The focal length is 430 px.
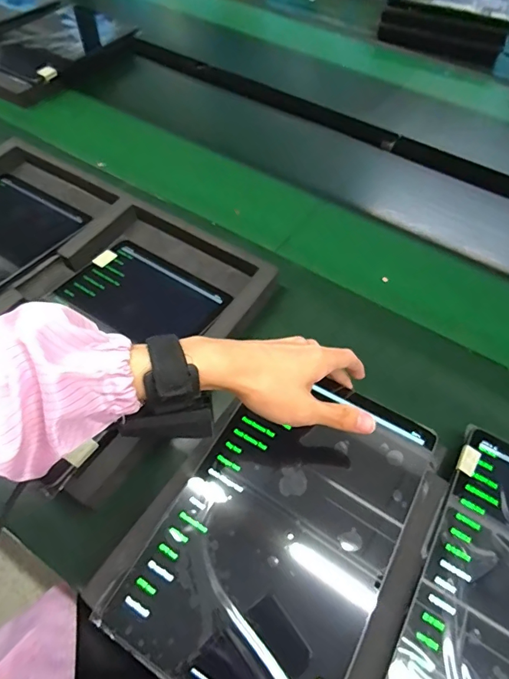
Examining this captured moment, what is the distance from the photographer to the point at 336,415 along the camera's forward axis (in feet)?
1.052

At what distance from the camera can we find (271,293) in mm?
498

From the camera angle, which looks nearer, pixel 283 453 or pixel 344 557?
pixel 344 557

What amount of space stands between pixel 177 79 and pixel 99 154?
10.35 inches

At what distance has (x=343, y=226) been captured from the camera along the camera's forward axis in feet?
1.863

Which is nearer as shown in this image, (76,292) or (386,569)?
(386,569)

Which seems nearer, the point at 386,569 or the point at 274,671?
the point at 274,671

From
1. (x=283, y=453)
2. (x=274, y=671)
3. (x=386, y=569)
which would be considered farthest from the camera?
(x=283, y=453)

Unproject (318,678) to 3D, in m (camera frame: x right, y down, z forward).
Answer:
(0.043, 0.227, 0.290)

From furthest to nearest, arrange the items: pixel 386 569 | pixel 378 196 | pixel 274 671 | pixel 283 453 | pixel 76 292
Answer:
pixel 378 196 → pixel 76 292 → pixel 283 453 → pixel 386 569 → pixel 274 671

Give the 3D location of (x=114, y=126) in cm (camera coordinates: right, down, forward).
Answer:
(-21.8, -33.1, 68.1)

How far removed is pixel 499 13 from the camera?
804mm

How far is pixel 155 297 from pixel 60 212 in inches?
7.41

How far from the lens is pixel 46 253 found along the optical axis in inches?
19.98

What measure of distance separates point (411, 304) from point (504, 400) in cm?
15.5

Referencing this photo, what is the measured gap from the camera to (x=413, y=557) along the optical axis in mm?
331

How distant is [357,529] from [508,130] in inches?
29.93

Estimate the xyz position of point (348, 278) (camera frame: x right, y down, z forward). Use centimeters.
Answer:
(11.6, -7.5, 53.3)

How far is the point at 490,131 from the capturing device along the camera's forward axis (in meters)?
0.755

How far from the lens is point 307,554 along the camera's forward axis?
328 mm

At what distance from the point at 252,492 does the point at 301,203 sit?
406 mm

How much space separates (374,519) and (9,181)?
598 millimetres

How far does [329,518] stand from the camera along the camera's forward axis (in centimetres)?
34.1
